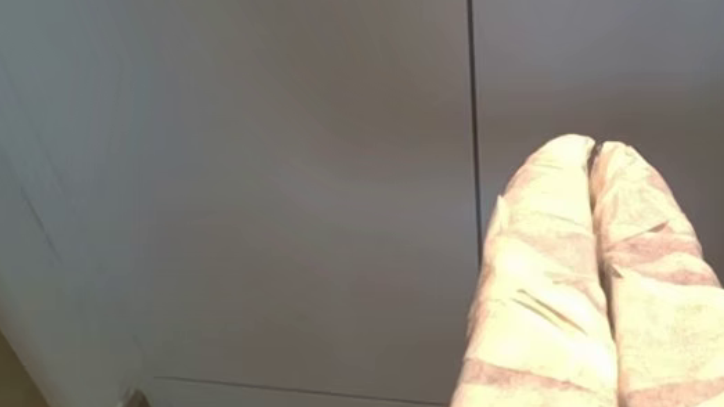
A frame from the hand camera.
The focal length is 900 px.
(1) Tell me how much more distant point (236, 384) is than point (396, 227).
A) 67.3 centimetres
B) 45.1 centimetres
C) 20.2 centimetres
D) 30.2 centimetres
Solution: D
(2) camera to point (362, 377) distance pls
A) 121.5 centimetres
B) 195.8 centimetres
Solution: A
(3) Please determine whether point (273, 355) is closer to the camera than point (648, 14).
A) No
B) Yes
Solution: A
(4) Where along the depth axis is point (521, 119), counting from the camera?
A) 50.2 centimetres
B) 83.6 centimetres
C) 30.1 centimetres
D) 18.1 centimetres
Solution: B
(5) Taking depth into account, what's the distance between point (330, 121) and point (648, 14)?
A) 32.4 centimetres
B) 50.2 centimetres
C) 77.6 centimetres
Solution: A
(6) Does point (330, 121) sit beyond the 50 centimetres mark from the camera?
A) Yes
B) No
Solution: A
